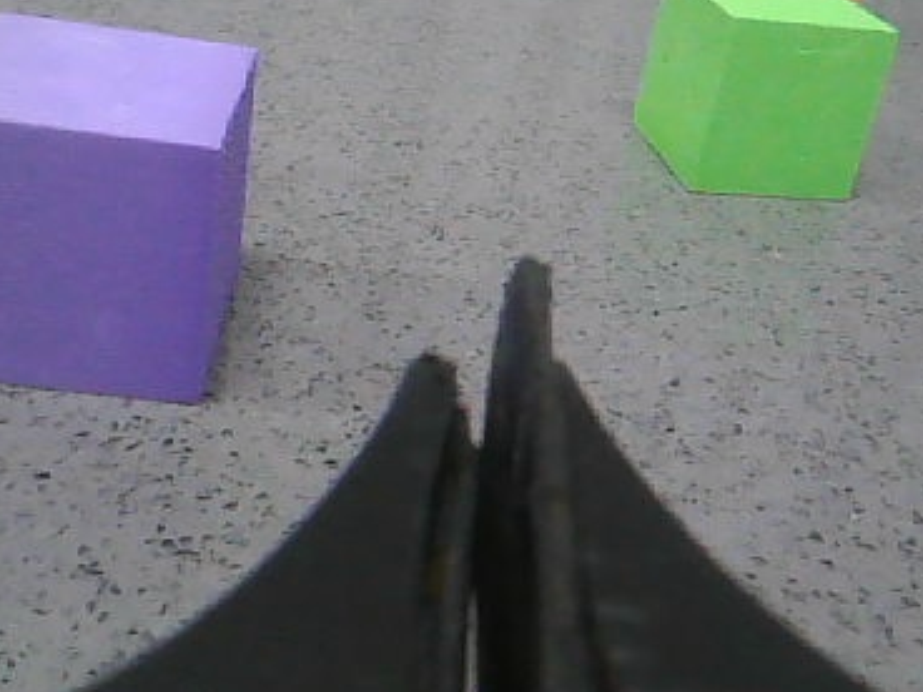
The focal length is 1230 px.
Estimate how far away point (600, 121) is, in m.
0.457
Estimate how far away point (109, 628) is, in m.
0.202
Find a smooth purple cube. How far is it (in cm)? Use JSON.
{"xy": [76, 209], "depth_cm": 23.9}
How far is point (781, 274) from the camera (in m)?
0.364
